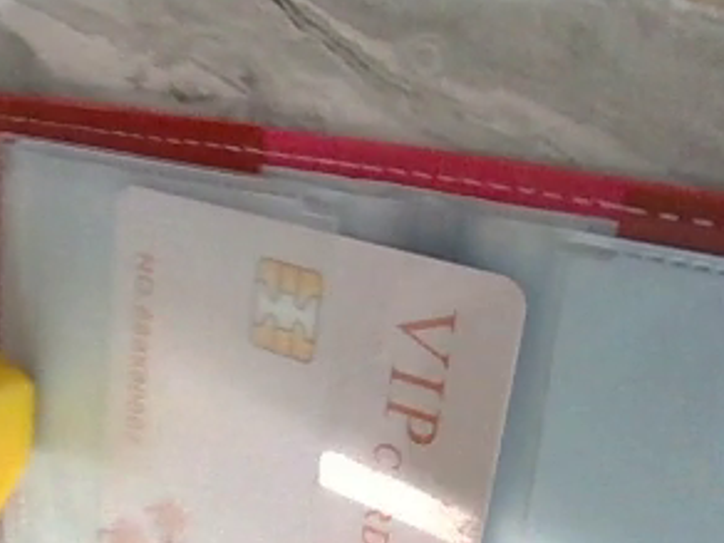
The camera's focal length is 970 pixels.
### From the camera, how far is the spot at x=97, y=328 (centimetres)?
~13.6cm

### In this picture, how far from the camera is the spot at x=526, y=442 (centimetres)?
~10.9cm

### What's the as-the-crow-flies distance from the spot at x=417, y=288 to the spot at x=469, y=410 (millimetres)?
~15mm

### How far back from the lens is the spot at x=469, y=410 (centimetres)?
~11.1cm

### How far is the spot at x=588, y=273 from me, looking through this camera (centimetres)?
~10.4cm

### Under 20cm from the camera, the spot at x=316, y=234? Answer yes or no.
yes

